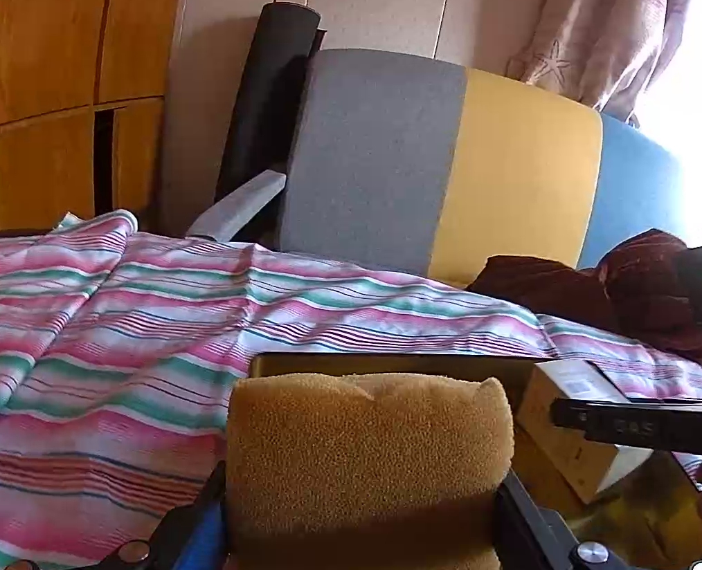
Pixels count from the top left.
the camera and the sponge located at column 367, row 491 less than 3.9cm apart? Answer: nope
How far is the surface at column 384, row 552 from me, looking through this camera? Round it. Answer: Approximately 9cm.
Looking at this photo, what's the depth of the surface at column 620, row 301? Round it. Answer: It's 54cm away.
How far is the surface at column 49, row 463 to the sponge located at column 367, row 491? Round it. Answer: It comes to 23cm.
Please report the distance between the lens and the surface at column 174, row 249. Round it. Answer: I'd estimate 49cm.
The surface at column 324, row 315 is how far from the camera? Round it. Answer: Estimated at 41cm.
